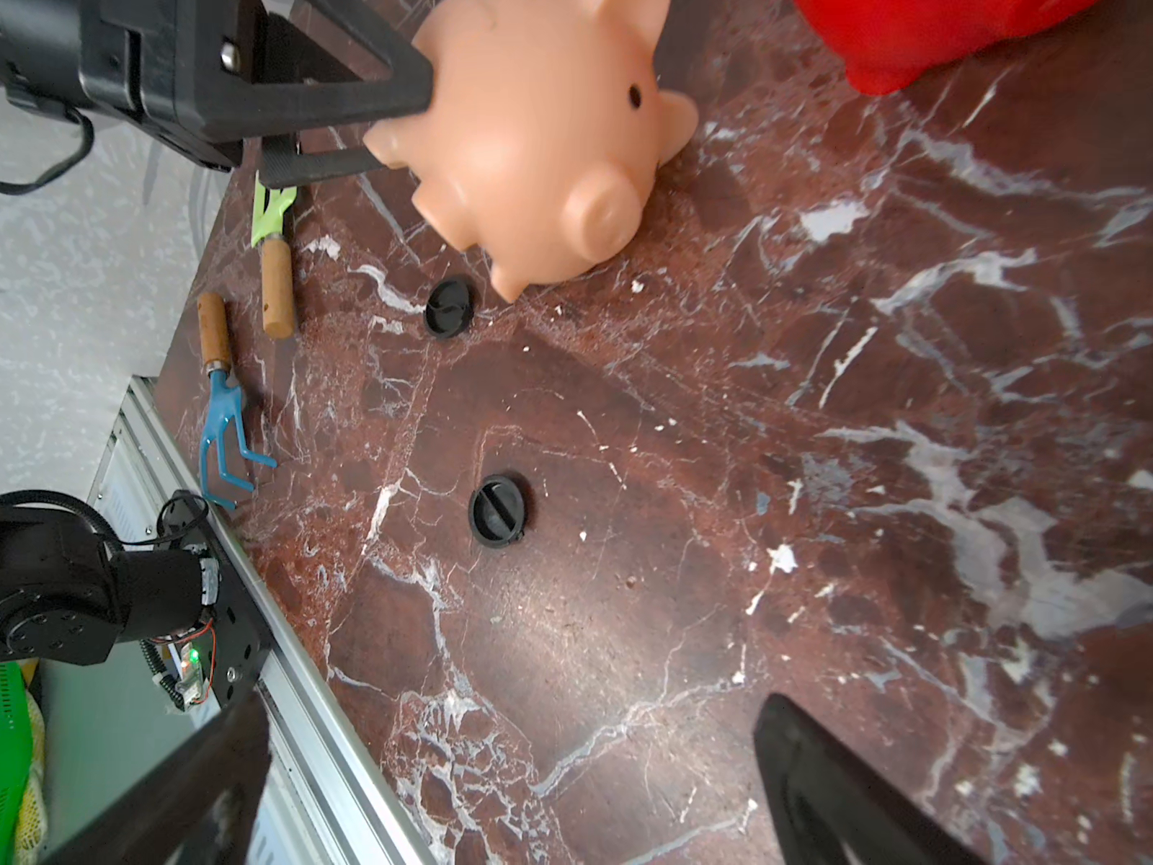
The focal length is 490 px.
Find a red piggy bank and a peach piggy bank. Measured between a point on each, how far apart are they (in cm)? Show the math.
Red piggy bank: pixel (891, 37), depth ≈ 14.8 cm
Peach piggy bank: pixel (545, 136), depth ≈ 16.5 cm
Gap across the image ≈ 10.6 cm
Depth gap = 16.5 - 14.8 = 1.7 cm
Distance = √(gap across the image² + depth gap²) = √(10.6² + 1.7²) = 10.7 cm
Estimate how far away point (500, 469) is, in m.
0.265
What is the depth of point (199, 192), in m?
0.550
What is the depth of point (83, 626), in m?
0.312
